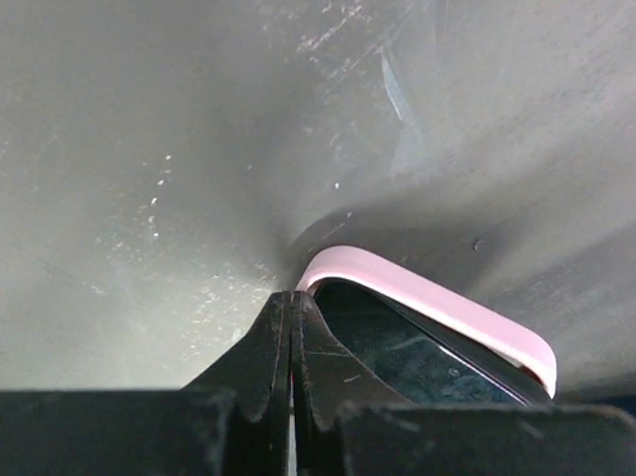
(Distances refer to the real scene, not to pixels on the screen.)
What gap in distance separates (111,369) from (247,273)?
0.229 ft

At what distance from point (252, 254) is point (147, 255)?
2.9 centimetres

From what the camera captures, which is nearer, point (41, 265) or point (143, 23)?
point (143, 23)

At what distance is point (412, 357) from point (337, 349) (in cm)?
4.7

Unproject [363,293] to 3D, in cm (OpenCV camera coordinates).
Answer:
(1.3, 1.6, 14.1)

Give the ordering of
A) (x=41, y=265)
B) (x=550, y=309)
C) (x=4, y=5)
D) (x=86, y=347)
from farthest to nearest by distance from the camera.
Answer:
(x=550, y=309) > (x=86, y=347) > (x=41, y=265) > (x=4, y=5)

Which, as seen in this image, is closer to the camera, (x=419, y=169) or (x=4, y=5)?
(x=4, y=5)

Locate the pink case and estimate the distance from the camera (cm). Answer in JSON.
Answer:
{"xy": [443, 306], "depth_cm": 13.6}

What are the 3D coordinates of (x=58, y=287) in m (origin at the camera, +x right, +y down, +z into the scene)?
(-0.073, 0.014, 0.137)

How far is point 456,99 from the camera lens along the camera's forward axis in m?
0.117

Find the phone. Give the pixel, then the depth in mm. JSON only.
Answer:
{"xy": [411, 353], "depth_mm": 138}

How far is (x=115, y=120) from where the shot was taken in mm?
103

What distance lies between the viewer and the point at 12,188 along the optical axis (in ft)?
0.360

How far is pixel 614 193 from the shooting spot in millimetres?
156

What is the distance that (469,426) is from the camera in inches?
1.31

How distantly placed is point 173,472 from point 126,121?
8.8cm

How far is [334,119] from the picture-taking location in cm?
11.4

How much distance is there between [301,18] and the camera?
95mm

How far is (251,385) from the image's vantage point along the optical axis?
79mm
